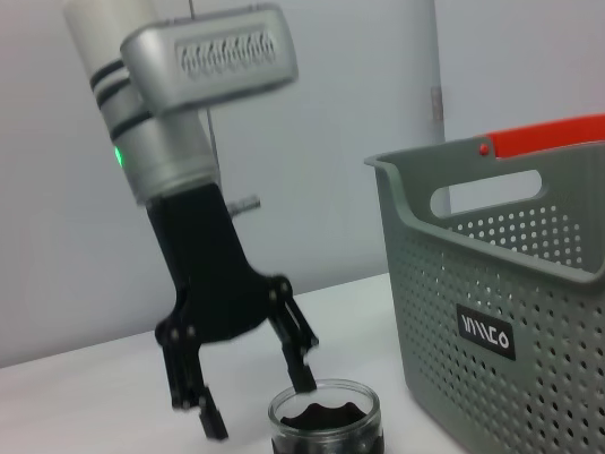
Question: I want to know how far the point at <524, 342> is from the camera. (in m)
Answer: Somewhere near 0.378m.

Question: Estimate depth: the point at <518, 240>. (in m)
Answer: Roughly 0.621m.

Question: Which is closer to where the photo was taken from, the point at <136, 46> or the point at <459, 6>?
Answer: It's the point at <136, 46>.

Question: From the camera's viewpoint, is the point at <313, 104> closer in than the point at <129, 99>? Write 1 for yes and 0 for no.
Answer: 0

Question: Roughly how far is the point at <233, 287> from the point at <136, 46> in the actual scene, in m?
Answer: They're about 0.164m apart.

Question: Please estimate how far the point at <459, 6> lies from the point at <518, 240>. (in m)
Answer: 0.347m or so.

Question: How far does the camera sit from the point at <233, 287>, in m?
Answer: I'd say 0.454m.

